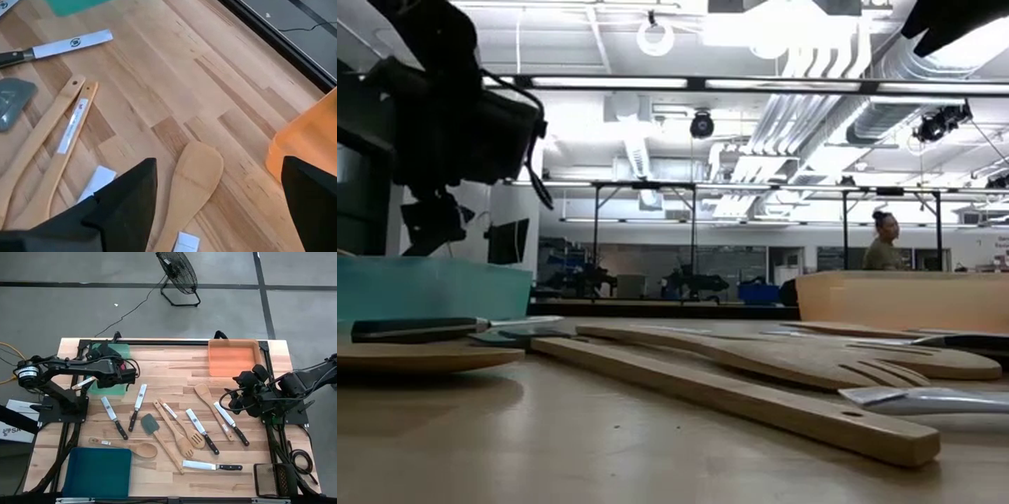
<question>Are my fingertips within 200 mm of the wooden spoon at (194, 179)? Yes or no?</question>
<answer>no</answer>
